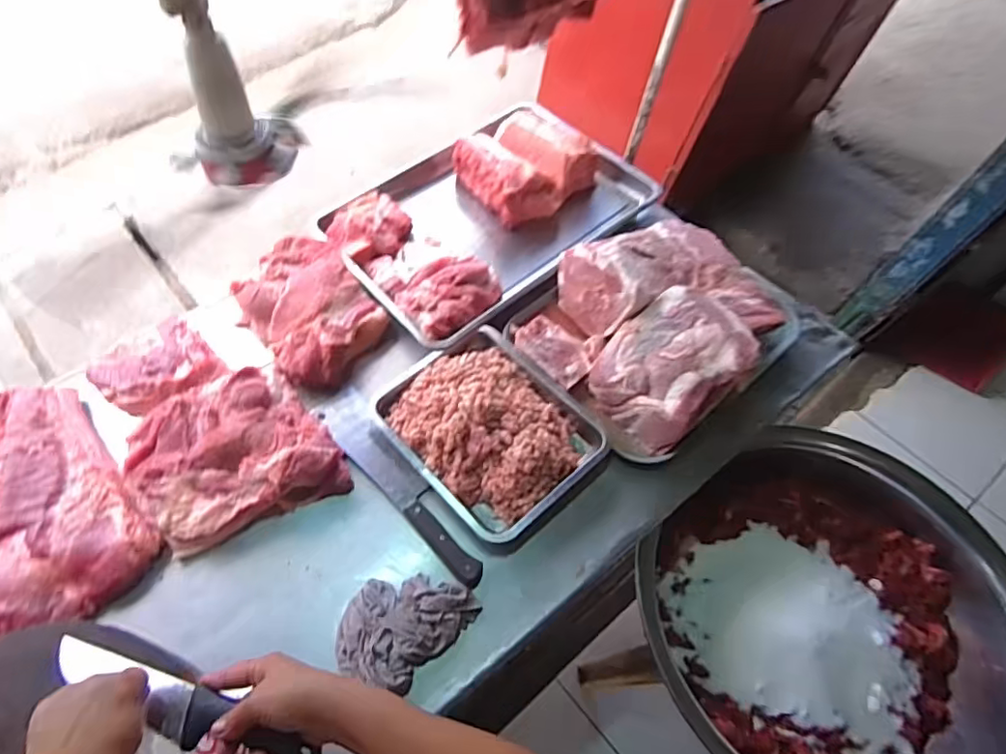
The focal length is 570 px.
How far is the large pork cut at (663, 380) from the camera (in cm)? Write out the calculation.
Edge pixels: (607, 431), (732, 310)
Real span across the view ≈ 26.1 cm
Apparent span = sqrt((732 - 607)^2 + (431 - 310)^2) = 174 px
Depth = focal length * real span / apparent span = 570 * 26.1 / 174 = 85.5 cm
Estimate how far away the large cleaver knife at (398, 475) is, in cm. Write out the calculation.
Edge pixels: (333, 398), (474, 588)
Real span across the view ≈ 35.3 cm
Apparent span = sqrt((474 - 333)^2 + (588 - 398)^2) = 237 px
Depth = focal length * real span / apparent span = 570 * 35.3 / 237 = 84.9 cm
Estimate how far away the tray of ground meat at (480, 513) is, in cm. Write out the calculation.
Edge pixels: (429, 354), (564, 504)
Real span across the view ≈ 30.5 cm
Apparent span = sqrt((564 - 429)^2 + (504 - 354)^2) = 202 px
Depth = focal length * real span / apparent span = 570 * 30.5 / 202 = 86.1 cm
